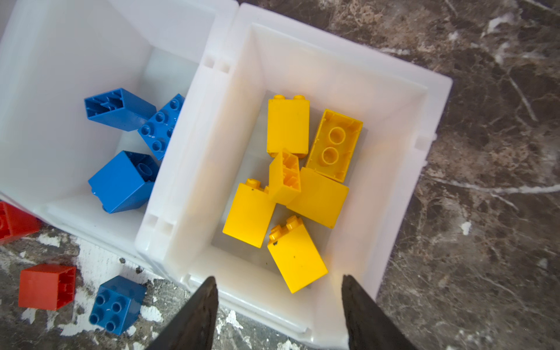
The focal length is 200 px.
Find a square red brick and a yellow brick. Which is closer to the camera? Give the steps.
Square red brick: pixel (47, 282), depth ≈ 18.0 cm
Yellow brick: pixel (296, 257), depth ≈ 14.7 cm
Comparison: 14.7 < 18.0
Closer: yellow brick
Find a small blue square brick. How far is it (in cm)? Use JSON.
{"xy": [119, 298], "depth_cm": 17.2}
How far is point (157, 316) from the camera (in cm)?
18.9
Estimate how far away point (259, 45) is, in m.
0.120
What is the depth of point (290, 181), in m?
0.140
